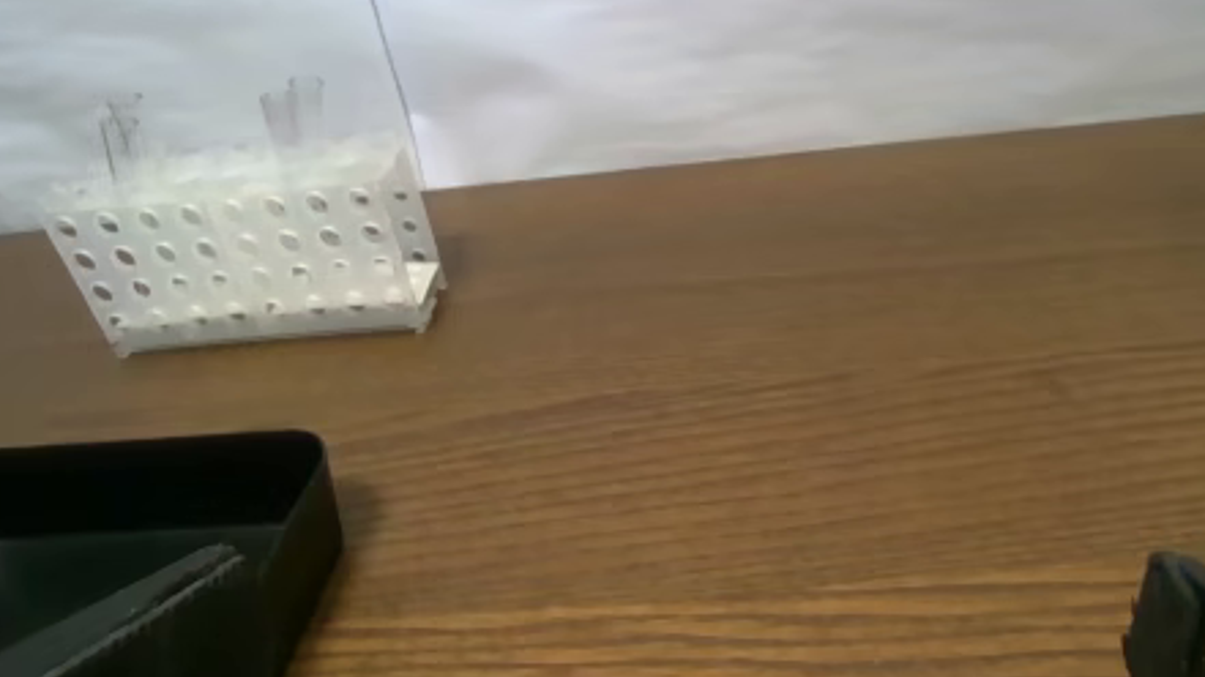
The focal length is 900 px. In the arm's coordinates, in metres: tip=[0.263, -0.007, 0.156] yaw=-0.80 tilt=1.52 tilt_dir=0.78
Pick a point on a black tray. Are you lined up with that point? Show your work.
Black tray: at (4, 541)
Spot straight below the gripper: below the image
Gap right in the image ≈ -0.310 m
Gap up in the image ≈ 0.193 m
Image right, in the arm's axes = (cos(yaw), sin(yaw)) = (cos(-0.80), sin(-0.80)) = (0.697, -0.717)
Image up, in the arm's axes = (-sin(yaw), cos(yaw)) = (0.717, 0.697)
Move = gap right · image right + gap up · image up = -0.310 · (0.697, -0.717) + 0.193 · (0.717, 0.697) = (-0.078, 0.357) m
Target = tip + move = (0.263, -0.007) + (-0.078, 0.357) = (0.185, 0.350) m
Distance to move = √((-0.078)² + 0.357²) = 0.365 m
Lined up (within 0.02 m)? 0.365 ≥ 0.02, so no
